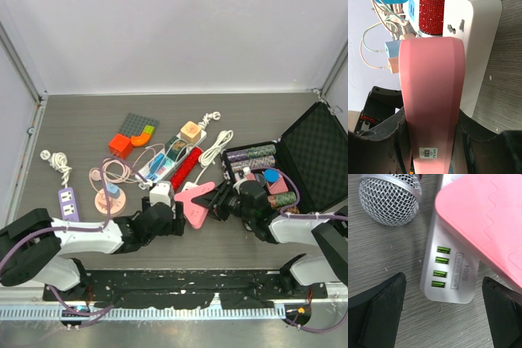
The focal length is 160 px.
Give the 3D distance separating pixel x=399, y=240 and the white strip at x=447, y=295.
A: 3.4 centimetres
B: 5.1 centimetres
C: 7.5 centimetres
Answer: C
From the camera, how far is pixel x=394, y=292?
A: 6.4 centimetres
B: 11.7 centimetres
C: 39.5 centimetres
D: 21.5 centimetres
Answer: B
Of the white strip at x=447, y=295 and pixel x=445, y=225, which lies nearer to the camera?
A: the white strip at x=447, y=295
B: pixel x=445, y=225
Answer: B
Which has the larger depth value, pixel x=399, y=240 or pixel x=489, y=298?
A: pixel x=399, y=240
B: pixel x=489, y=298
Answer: A
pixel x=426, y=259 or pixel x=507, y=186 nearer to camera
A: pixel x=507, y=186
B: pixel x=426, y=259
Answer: A
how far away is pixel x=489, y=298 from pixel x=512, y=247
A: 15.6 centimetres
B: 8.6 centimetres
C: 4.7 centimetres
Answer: C
